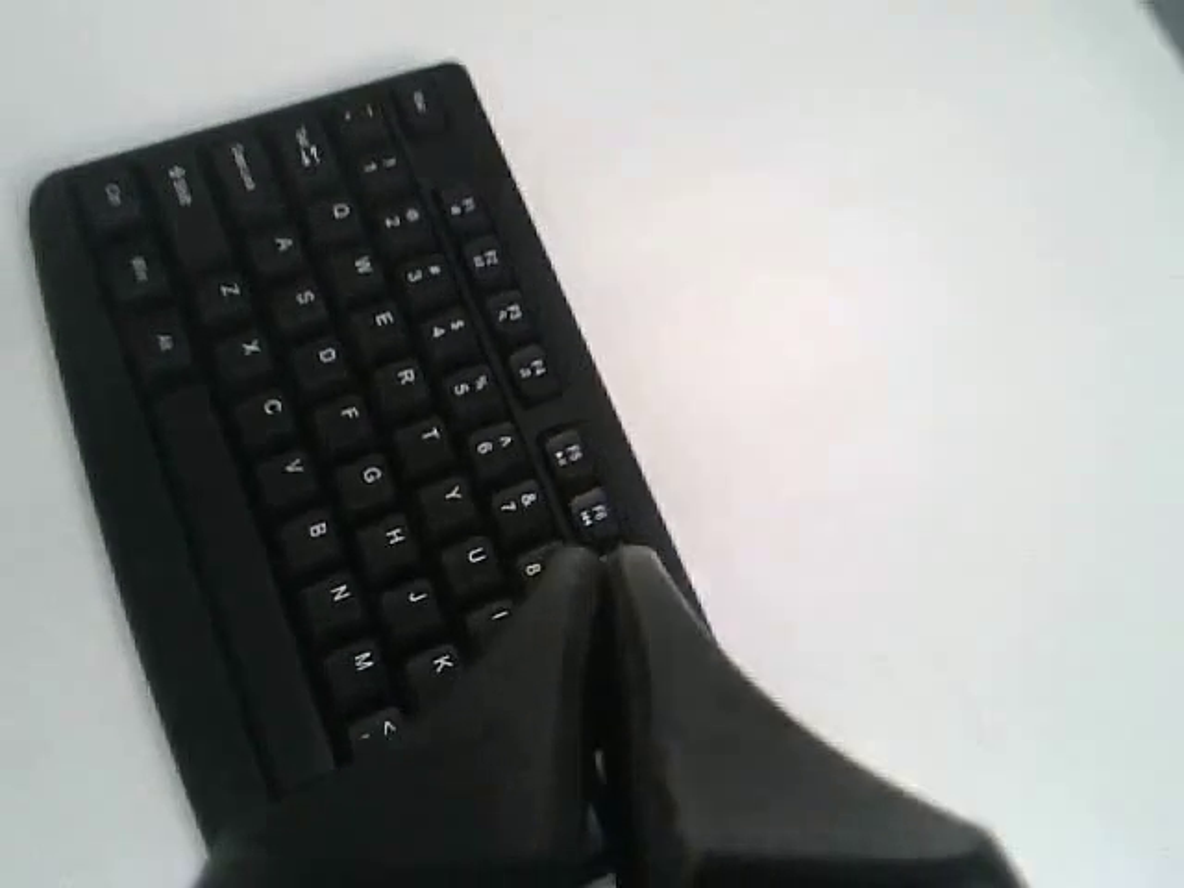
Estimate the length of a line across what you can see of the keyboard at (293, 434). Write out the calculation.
True span ≈ 14.1 cm
Edge pixels: (100, 519), (570, 315)
Apparent span = √((570 - 100)² + (519 - 315)²) = 512 px
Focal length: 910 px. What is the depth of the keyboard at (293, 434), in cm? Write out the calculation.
Distance = focal length × true span / apparent span = 910 × 14.1 / 512 = 25.1 cm
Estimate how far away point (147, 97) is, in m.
0.292
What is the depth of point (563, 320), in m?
0.275
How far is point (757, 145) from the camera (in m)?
0.320
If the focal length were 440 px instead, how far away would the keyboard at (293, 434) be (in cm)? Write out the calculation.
Distance = focal length × true span / apparent span = 440 × 14.1 / 512 = 12.1 cm
